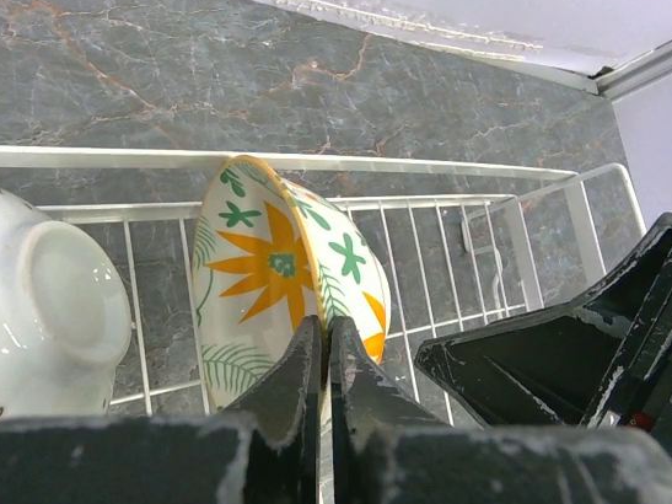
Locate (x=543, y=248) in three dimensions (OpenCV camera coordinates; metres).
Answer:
(0.211, -0.003, 0.486)

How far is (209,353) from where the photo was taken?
206 mm

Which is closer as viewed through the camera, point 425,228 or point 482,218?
point 425,228

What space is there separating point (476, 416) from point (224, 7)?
0.309 metres

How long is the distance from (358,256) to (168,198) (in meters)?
0.163

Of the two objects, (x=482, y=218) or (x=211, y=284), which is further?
(x=482, y=218)

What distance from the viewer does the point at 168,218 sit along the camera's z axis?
0.266 meters

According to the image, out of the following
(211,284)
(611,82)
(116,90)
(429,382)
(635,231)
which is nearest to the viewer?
(211,284)

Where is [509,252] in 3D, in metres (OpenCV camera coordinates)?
(0.164, 0.001, 0.453)

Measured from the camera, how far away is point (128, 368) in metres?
0.251

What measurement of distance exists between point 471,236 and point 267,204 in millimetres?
282

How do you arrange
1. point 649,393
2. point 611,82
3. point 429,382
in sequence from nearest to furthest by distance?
point 649,393, point 429,382, point 611,82

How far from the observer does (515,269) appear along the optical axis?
453 mm

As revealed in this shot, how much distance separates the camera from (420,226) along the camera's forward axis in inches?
15.57

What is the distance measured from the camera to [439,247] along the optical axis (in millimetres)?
402

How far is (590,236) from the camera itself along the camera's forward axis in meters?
0.338

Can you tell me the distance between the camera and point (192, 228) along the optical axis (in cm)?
28.7

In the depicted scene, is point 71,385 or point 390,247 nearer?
point 71,385

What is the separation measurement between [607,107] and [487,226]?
34.3 centimetres

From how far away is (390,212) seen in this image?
38.1 cm

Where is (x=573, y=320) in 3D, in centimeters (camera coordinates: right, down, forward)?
(8.4, 2.4, 16.9)

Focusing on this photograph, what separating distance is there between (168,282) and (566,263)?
40.9cm

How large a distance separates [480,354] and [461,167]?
0.428 feet
